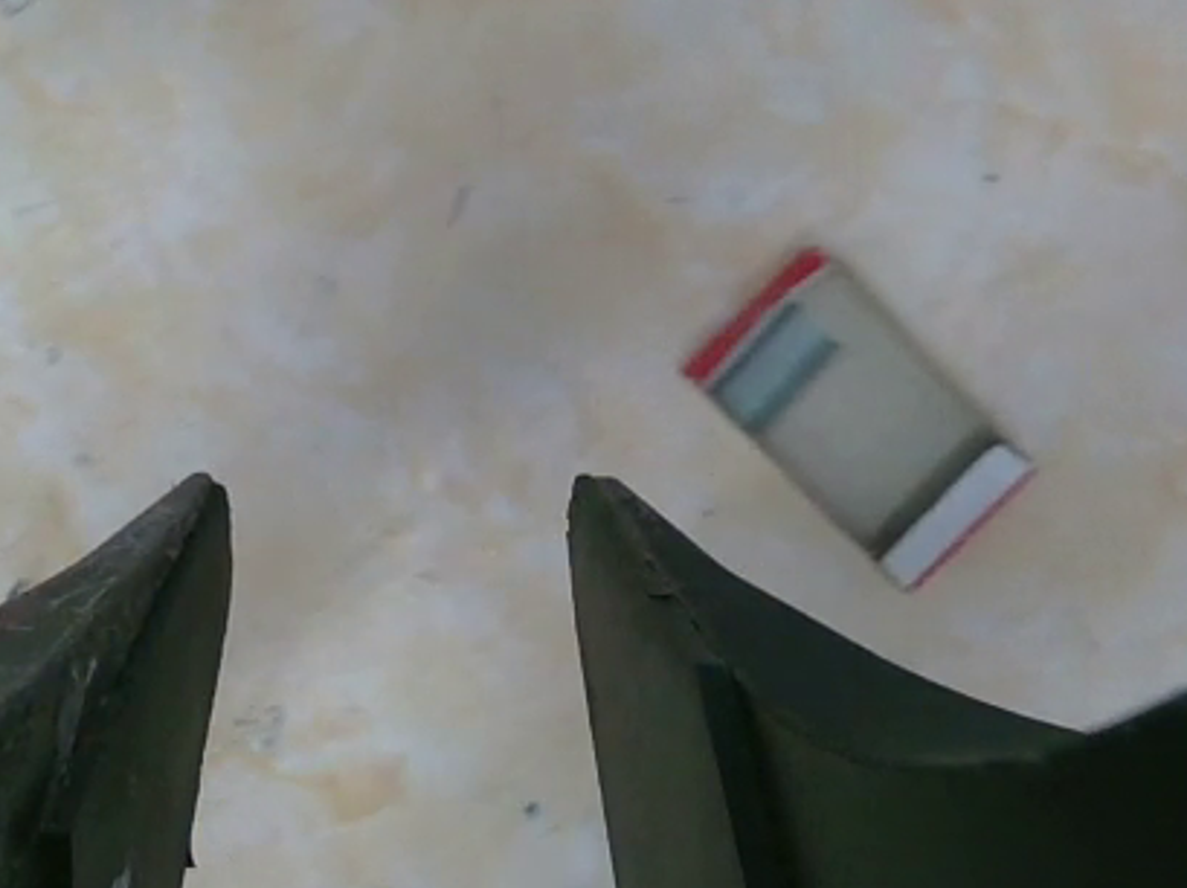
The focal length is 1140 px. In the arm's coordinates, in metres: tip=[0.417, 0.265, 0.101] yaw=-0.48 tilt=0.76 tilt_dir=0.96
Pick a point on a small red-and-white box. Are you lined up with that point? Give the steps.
Small red-and-white box: pixel (814, 364)
Going straight down, the gripper lands at: (364, 392)
Gap right in the picture ≈ 0.094 m
Gap up in the picture ≈ 0.005 m
Picture right, in the arm's axes = (cos(yaw), sin(yaw)) = (cos(-0.48), sin(-0.48)) = (0.887, -0.462)
Picture up, in the arm's axes = (-sin(yaw), cos(yaw)) = (0.462, 0.887)
Move = gap right * picture right + gap up * picture up = 0.094 * (0.887, -0.462) + 0.005 * (0.462, 0.887) = (0.086, -0.039) m
New position = tip + move = (0.417, 0.265) + (0.086, -0.039) = (0.503, 0.226) m
Length of the move = sqrt(0.086^2 + (-0.039)^2) = 0.094 m
Lined up (within 0.02 m)? 0.094 >= 0.02, so no
